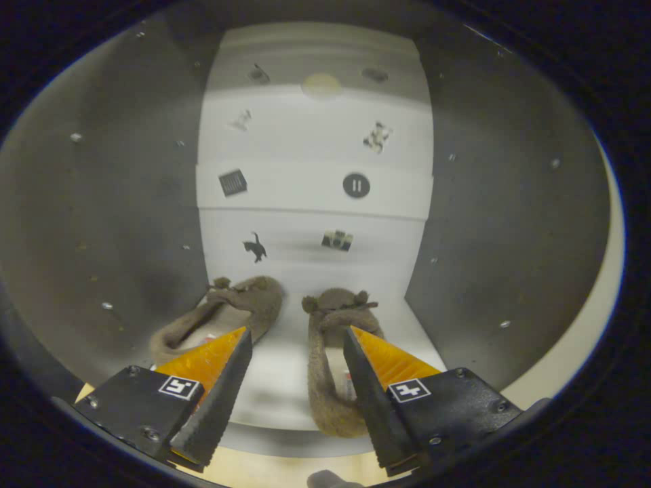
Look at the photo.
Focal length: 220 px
please estimate depth for the spot at pixel <442, 205>
(Unit: meters) Answer: About 0.266 m.
So how far away from us is the spot at pixel <253, 91> in this picture, in meters? Answer: About 0.227 m.
Which object has the greater depth, the spot at pixel <324, 101> or the spot at pixel <230, 385>? Answer: The spot at pixel <324, 101>.
Which is nearest the camera out of the spot at pixel <342, 264> and the spot at pixel <155, 319>? Answer: The spot at pixel <155, 319>.
